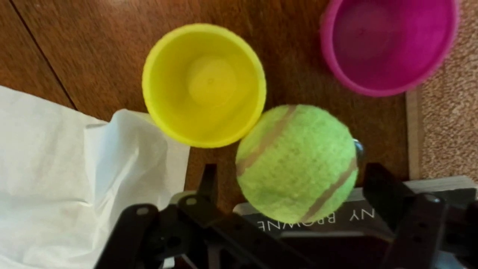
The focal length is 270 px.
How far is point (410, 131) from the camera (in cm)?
17.4
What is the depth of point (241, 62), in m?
0.14
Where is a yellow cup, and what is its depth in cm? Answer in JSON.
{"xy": [211, 80], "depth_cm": 16.0}
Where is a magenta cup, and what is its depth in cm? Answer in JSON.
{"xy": [362, 33], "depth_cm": 15.2}
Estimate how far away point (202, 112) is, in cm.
16.2
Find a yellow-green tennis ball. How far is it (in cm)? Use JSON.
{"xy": [298, 164], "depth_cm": 12.0}
